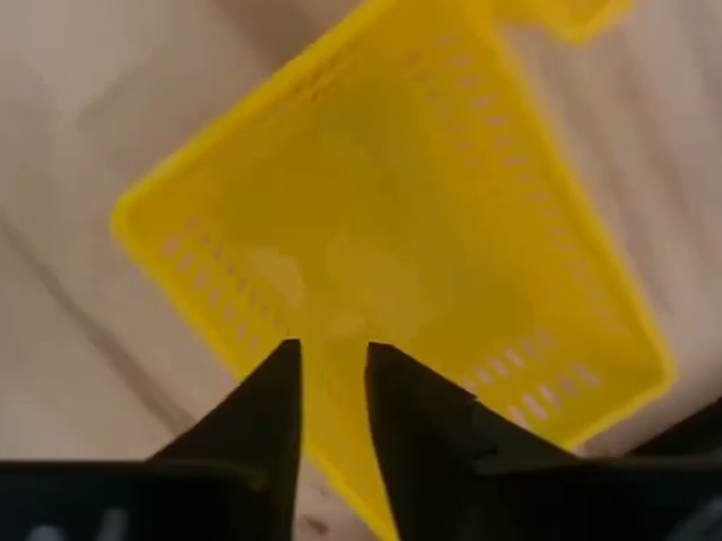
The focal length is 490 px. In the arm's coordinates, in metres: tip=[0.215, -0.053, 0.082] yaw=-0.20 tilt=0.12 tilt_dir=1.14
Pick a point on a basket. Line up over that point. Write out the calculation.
Basket: at (367, 215)
Where the gripper would land: (317, 273)
Gap right in the picture ~ 0.019 m
Gap up in the picture ~ 0.020 m
Picture right, in the arm's axes = (cos(yaw), sin(yaw)) = (cos(-0.20), sin(-0.20)) = (0.980, -0.199)
Picture up, in the arm's axes = (-sin(yaw), cos(yaw)) = (0.199, 0.980)
Move = gap right * picture right + gap up * picture up = 0.019 * (0.980, -0.199) + 0.020 * (0.199, 0.980) = (0.023, 0.016) m
New position = tip + move = (0.215, -0.053) + (0.023, 0.016) = (0.238, -0.037) m
Length of the move = sqrt(0.023**2 + 0.016**2) = 0.028 m
Lined up before the move (within 0.02 m)? 0.028 >= 0.02, so no
